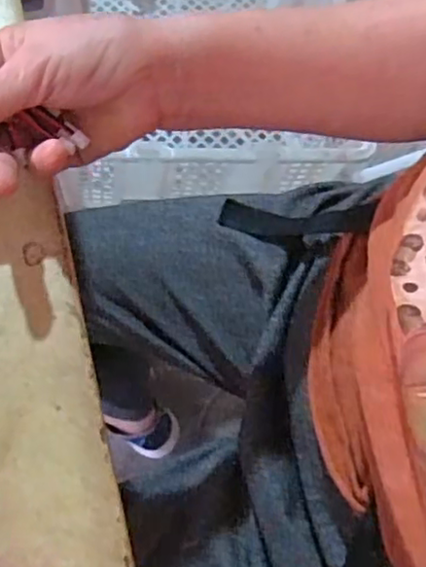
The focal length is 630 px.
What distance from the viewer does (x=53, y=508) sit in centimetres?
28.0

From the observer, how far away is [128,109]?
28.7 centimetres

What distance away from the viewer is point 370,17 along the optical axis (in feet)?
1.061

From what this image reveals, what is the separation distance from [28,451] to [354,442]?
0.192 m

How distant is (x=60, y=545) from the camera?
0.906 feet

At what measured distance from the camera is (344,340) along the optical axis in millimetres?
403

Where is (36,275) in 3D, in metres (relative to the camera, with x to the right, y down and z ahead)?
(-0.088, -0.004, 0.307)

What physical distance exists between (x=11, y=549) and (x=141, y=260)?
302 millimetres

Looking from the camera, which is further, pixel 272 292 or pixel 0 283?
pixel 272 292

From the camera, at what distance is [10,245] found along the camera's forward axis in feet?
1.015

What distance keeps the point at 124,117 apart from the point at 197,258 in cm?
25.4

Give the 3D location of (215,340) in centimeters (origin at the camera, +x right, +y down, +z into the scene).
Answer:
(0.0, 4.5, 53.8)

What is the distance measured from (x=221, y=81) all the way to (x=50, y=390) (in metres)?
0.166

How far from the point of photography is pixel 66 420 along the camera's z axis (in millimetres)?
290

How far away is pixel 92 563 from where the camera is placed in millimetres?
275

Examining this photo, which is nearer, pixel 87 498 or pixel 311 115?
pixel 87 498

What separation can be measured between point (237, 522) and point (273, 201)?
0.810 feet

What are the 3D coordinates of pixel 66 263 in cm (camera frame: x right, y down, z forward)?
(-7.4, -1.0, 31.3)

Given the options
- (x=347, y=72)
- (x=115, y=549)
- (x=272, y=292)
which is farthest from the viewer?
(x=272, y=292)

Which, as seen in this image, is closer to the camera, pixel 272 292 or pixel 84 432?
pixel 84 432

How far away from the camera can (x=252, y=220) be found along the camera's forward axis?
527 mm

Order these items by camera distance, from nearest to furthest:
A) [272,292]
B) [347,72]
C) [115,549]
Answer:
[115,549]
[347,72]
[272,292]

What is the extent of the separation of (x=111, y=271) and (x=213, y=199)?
112 millimetres
